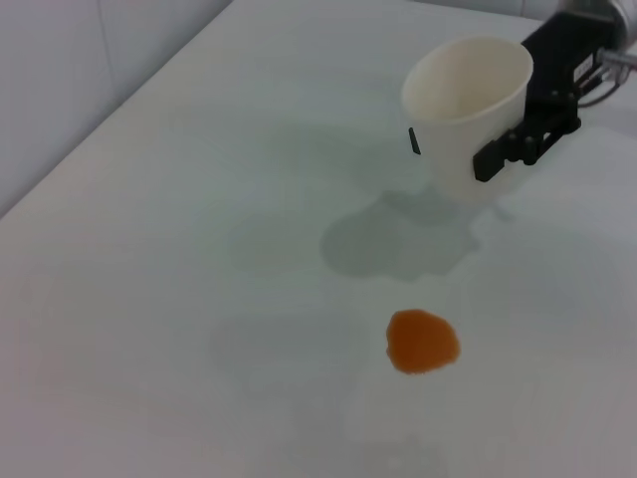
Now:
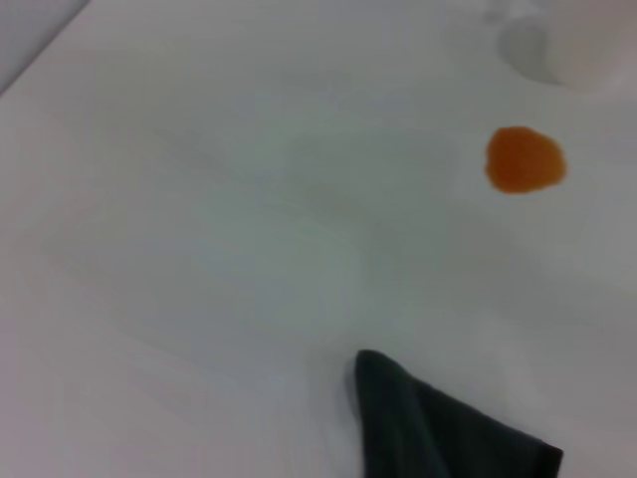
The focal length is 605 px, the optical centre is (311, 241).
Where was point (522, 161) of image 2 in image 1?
[418, 343]
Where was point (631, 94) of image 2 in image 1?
[507, 276]
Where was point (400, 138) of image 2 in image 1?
[306, 326]
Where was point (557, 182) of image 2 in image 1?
[452, 360]
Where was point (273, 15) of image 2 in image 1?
[185, 216]
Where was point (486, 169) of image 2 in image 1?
[387, 351]
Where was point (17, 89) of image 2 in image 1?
out of view
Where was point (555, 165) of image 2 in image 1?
[449, 345]
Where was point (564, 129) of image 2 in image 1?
[453, 311]
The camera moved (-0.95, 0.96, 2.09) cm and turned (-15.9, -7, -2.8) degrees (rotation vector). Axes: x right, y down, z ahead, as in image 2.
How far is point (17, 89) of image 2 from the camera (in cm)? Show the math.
Same point in image 1: out of view, so can't triangulate
Depth by eye ~ 41.4 cm
